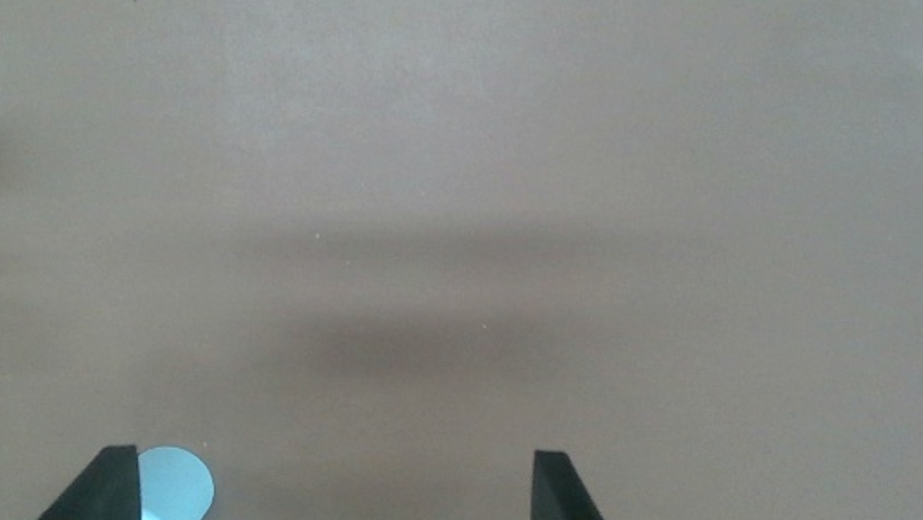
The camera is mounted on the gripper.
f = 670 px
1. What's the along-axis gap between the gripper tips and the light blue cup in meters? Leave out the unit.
0.347
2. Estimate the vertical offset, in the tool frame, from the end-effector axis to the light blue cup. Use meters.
down: 0.192
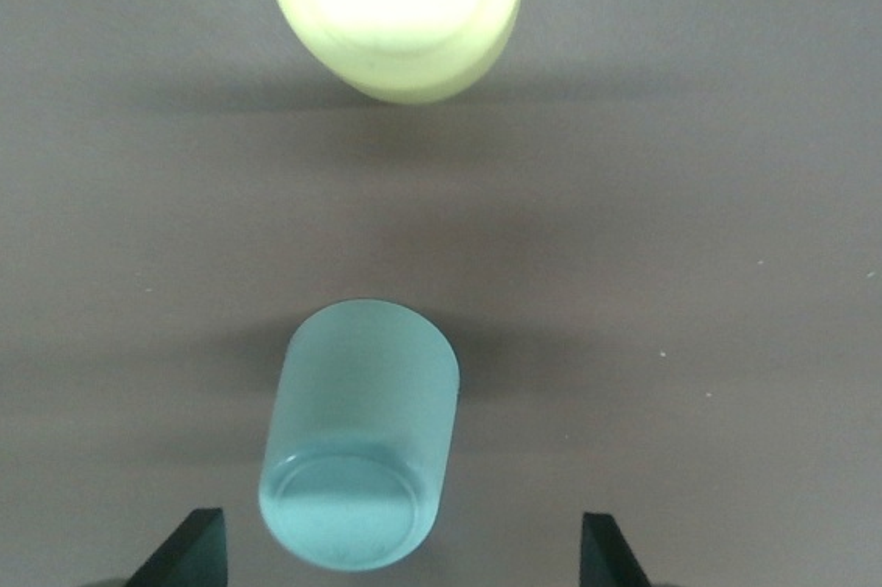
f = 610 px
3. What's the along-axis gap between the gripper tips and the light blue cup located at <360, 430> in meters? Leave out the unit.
0.019
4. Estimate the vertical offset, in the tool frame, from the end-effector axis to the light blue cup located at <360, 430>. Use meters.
up: 0.021
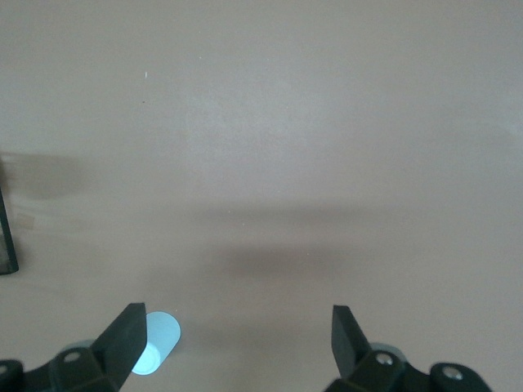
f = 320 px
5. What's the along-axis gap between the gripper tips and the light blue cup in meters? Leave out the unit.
0.343
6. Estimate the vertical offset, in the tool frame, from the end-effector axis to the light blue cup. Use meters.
down: 0.209
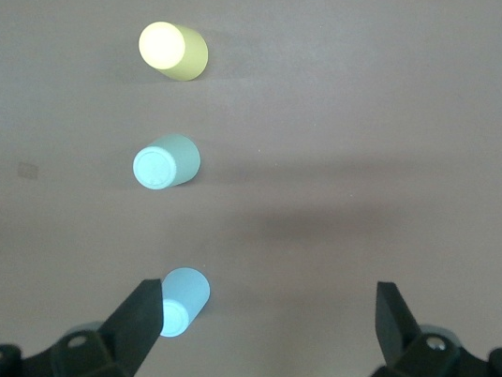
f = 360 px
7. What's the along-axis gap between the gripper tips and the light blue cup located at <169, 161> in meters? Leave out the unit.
0.301
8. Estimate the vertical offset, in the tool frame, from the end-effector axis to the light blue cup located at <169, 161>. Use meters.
up: 0.021
